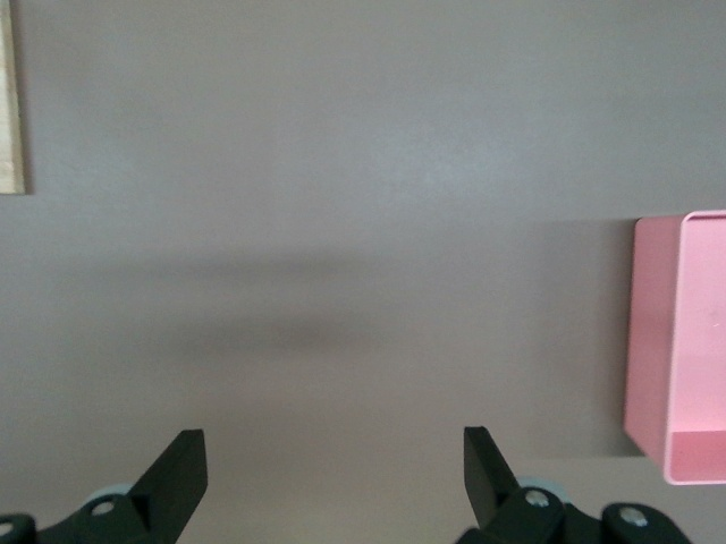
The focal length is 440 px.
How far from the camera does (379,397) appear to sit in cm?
60.9

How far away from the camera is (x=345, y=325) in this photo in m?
0.595

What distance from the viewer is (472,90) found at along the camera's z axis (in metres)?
0.548

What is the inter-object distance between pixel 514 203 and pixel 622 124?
0.546 ft

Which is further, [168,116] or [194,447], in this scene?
[168,116]

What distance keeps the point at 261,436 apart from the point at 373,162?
16.14 inches

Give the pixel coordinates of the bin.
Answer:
(678, 340)

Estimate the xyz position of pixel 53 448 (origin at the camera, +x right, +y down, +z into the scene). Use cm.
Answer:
(-44.9, 25.1, 62.6)

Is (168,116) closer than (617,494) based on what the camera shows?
Yes

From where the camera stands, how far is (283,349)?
601 millimetres

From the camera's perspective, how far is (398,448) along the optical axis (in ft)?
2.035

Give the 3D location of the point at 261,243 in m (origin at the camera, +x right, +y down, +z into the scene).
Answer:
(-0.138, -0.041, 0.580)

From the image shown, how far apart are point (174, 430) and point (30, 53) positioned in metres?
0.526

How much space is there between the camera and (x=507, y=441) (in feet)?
2.024

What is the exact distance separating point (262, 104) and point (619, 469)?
2.304 feet

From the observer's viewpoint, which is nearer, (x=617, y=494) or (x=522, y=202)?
(x=522, y=202)

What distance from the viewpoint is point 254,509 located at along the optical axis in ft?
2.090

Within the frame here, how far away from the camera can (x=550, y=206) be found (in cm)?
56.9
